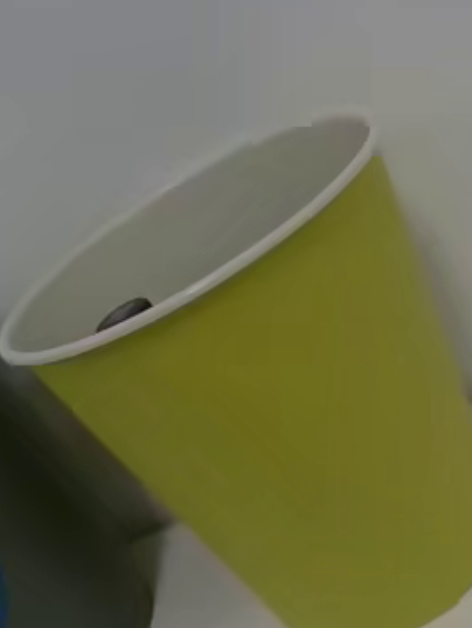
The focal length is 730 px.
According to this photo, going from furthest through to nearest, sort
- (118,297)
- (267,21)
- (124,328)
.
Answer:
1. (118,297)
2. (267,21)
3. (124,328)

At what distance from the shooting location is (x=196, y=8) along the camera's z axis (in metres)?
0.408

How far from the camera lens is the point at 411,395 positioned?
0.328 meters

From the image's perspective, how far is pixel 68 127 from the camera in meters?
0.441

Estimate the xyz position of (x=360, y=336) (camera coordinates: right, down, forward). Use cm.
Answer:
(5.2, 0.9, 30.2)

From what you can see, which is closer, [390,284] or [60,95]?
[390,284]

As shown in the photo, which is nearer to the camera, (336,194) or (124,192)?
(336,194)

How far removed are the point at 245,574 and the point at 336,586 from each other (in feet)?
0.172

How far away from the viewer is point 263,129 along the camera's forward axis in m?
0.434

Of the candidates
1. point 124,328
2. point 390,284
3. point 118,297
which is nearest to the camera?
point 124,328

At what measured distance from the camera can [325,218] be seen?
0.280m

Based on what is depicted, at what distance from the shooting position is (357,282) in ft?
0.975

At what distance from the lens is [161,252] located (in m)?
0.457

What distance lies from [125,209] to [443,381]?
0.736 feet

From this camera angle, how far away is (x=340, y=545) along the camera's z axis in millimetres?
340

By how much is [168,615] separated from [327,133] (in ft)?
1.070

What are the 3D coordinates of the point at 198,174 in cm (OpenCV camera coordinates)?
(-2.2, -8.3, 44.9)

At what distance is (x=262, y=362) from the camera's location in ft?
0.940

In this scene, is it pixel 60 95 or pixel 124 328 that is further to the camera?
pixel 60 95

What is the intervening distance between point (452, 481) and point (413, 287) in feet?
0.332

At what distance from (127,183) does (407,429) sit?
232 mm

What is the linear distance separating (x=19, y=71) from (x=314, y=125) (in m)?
0.171

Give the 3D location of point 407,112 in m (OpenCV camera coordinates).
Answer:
(0.099, -0.116, 0.425)
